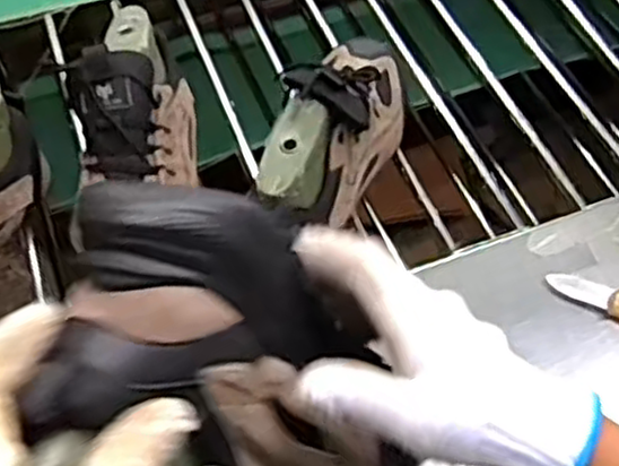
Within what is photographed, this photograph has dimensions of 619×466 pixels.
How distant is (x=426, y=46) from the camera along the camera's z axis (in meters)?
1.313

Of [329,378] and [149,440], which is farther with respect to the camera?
[329,378]

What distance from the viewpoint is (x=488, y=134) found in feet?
4.244

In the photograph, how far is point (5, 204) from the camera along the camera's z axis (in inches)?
27.67

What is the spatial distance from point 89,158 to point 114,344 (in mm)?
389

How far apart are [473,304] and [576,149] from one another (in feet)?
2.165

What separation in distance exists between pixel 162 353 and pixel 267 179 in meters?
0.306

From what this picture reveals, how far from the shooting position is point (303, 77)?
0.660m

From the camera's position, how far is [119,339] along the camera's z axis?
34.2 cm

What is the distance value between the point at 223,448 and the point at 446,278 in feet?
1.036

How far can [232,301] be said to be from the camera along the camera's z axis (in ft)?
1.205

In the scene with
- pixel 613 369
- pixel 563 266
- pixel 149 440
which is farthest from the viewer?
pixel 563 266

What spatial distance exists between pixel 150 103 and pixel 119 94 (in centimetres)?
3.0

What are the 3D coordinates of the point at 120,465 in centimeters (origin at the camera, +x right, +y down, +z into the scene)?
(-7.3, 9.0, 32.0)

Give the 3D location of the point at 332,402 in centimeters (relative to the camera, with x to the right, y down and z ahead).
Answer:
(1.1, 7.9, 37.7)

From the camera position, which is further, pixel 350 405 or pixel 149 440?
pixel 350 405

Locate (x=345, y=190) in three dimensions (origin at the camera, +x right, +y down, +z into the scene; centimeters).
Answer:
(3.1, -3.7, 69.9)

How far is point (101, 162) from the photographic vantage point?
697 millimetres

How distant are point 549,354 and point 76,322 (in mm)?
398

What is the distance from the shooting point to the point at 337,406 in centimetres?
37.7

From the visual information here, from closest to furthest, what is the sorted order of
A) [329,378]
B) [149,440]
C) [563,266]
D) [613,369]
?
[149,440] → [329,378] → [613,369] → [563,266]

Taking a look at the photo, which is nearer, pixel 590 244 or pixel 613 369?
pixel 613 369

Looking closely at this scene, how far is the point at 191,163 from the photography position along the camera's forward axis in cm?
73.6
